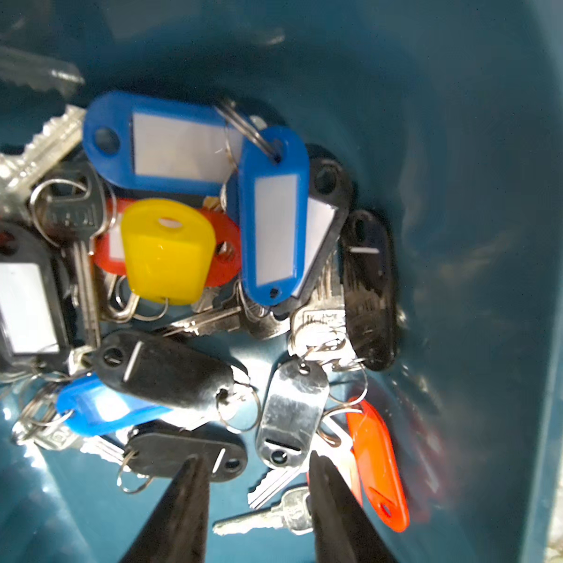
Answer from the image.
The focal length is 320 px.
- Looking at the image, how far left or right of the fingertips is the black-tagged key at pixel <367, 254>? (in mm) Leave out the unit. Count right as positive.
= 31
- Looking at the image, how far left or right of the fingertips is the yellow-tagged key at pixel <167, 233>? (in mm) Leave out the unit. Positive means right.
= -23
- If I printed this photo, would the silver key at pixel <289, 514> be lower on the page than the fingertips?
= yes
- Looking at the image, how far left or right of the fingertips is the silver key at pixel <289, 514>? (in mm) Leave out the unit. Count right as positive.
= 13
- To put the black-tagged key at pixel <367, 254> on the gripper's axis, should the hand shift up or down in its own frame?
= up
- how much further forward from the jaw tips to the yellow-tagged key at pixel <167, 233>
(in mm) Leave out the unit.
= 12
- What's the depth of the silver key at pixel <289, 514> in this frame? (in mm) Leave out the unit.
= 143
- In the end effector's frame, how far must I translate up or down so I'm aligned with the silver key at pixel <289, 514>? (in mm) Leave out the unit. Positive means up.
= -61
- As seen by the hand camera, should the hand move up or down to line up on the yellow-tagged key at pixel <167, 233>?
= up
